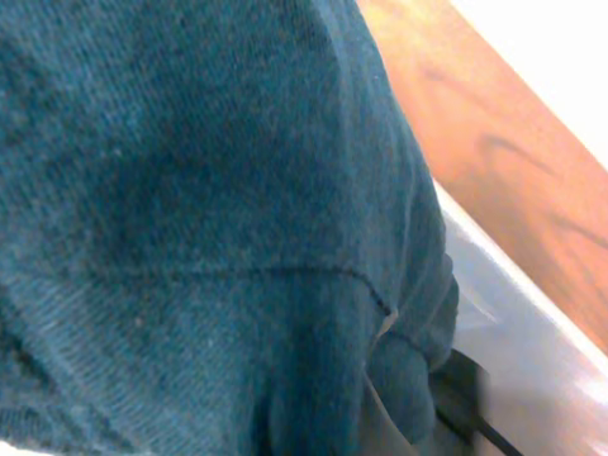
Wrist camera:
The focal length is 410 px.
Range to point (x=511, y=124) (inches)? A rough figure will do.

17

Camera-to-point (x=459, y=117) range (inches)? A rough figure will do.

16

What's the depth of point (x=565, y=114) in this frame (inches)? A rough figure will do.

16

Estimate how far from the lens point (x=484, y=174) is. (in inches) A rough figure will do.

16

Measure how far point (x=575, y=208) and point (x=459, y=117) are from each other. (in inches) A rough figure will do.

6

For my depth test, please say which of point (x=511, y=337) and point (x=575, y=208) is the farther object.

point (x=575, y=208)

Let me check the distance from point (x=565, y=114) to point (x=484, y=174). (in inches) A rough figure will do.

4

